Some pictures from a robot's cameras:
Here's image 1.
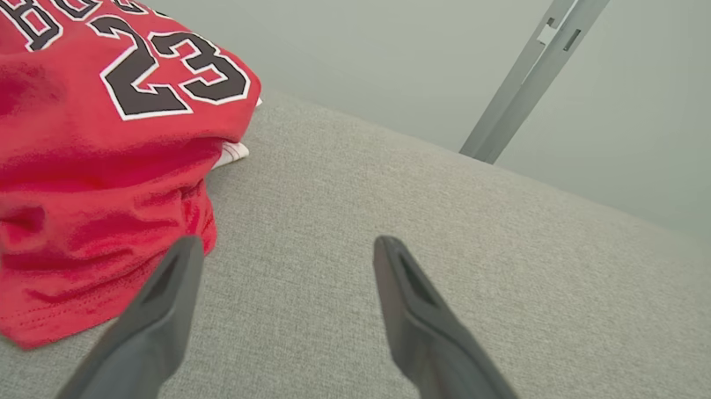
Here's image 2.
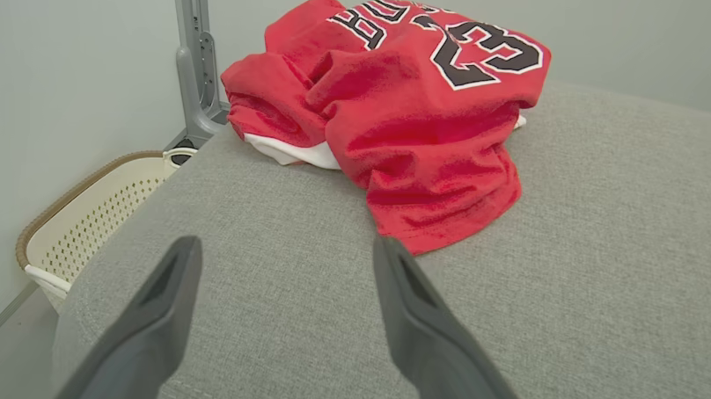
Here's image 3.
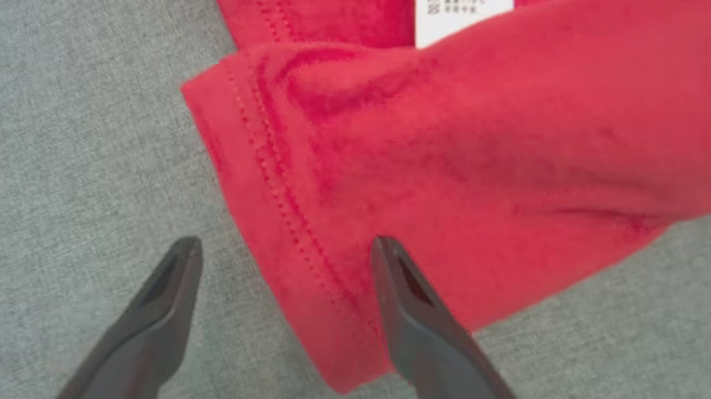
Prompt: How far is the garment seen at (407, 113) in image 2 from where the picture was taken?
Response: 0.289 m

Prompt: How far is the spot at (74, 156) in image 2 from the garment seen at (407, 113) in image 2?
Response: 0.539 m

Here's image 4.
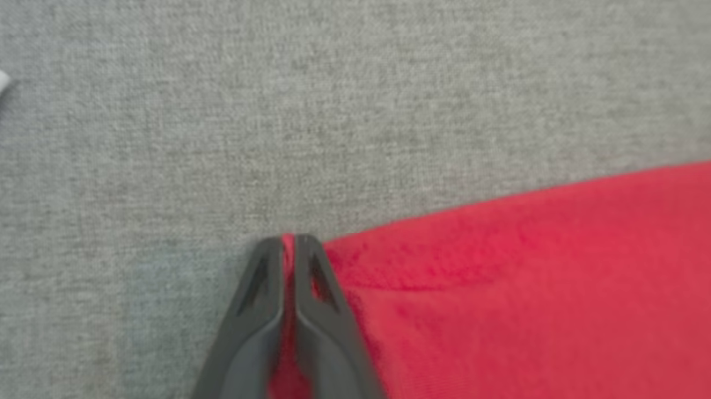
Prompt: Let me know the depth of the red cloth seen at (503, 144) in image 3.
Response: 0.116 m

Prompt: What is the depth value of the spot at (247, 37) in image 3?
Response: 0.136 m

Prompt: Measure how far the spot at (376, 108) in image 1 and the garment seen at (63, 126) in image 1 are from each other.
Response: 0.649 m

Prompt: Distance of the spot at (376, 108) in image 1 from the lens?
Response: 0.797 m

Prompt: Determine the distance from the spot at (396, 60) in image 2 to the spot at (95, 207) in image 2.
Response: 0.516 m

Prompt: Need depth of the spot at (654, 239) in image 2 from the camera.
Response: 0.304 m

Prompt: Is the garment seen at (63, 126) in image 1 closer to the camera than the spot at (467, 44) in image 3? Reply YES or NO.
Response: NO

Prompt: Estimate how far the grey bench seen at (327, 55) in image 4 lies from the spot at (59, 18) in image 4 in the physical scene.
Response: 0.061 m

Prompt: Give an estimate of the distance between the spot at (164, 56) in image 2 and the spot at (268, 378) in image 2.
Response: 0.739 m

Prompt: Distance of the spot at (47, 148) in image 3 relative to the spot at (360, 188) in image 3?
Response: 0.108 m

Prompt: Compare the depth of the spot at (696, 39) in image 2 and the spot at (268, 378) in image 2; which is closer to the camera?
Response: The spot at (268, 378) in image 2

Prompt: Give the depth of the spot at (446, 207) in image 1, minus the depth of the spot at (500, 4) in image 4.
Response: 0.277 m

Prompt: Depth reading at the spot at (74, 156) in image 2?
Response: 0.583 m

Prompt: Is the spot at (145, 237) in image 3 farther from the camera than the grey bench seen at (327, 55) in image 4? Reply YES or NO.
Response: YES

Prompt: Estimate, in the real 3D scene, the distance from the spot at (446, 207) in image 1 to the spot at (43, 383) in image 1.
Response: 0.317 m

